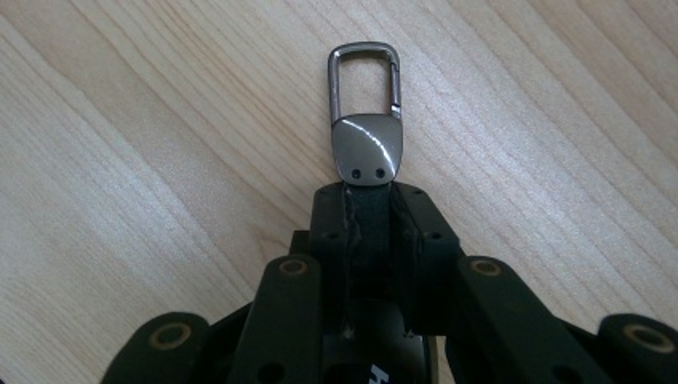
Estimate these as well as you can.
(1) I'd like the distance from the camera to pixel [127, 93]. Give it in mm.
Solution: It's about 110 millimetres away.
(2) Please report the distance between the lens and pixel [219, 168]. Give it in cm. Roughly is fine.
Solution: Estimated at 11 centimetres.
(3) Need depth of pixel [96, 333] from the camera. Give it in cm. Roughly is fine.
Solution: 12 centimetres, roughly.
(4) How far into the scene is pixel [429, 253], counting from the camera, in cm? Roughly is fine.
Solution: That's 7 centimetres.
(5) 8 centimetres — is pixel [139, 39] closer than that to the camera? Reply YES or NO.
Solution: NO
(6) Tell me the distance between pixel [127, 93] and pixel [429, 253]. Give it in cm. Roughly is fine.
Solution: Straight line: 10 centimetres.
